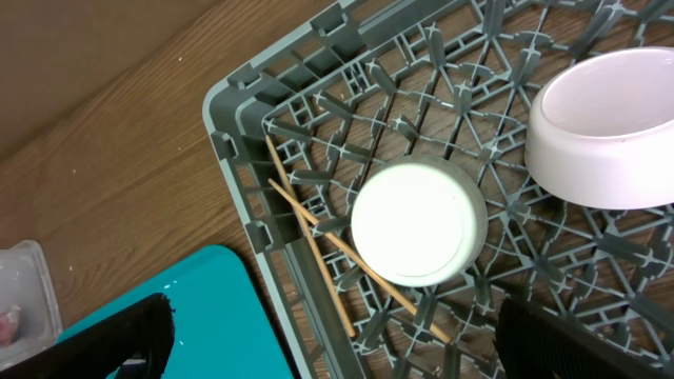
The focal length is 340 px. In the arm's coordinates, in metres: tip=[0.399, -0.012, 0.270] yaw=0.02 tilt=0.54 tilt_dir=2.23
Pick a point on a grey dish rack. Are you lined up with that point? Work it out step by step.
Grey dish rack: pixel (403, 77)
Going straight down, the gripper lands at: (413, 233)
Error right in the image ≈ -0.022 m
Error up in the image ≈ 0.151 m
Image right, in the arm's axes = (cos(yaw), sin(yaw)) = (cos(0.02), sin(0.02)) = (1.000, 0.020)
Image up, in the arm's axes = (-sin(yaw), cos(yaw)) = (-0.020, 1.000)
Move = error right * image right + error up * image up = -0.022 * (1.000, 0.020) + 0.151 * (-0.020, 1.000) = (-0.025, 0.151) m
New position = tip + move = (0.399, -0.012) + (-0.025, 0.151) = (0.374, 0.139) m
Distance to move = sqrt((-0.025)^2 + 0.151^2) = 0.153 m
Lined up (within 0.02 m)? 0.153 >= 0.02, so no
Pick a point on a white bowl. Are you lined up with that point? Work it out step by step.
White bowl: pixel (600, 133)
Going straight down, the gripper lands at: (413, 233)
Error right in the image ≈ 0.115 m
Error up in the image ≈ 0.069 m
Image right, in the arm's axes = (cos(yaw), sin(yaw)) = (cos(0.02), sin(0.02)) = (1.000, 0.020)
Image up, in the arm's axes = (-sin(yaw), cos(yaw)) = (-0.020, 1.000)
Move = error right * image right + error up * image up = 0.115 * (1.000, 0.020) + 0.069 * (-0.020, 1.000) = (0.114, 0.071) m
New position = tip + move = (0.399, -0.012) + (0.114, 0.071) = (0.513, 0.059) m
Distance to move = sqrt(0.114^2 + 0.071^2) = 0.134 m
Lined up (within 0.02 m)? 0.134 >= 0.02, so no
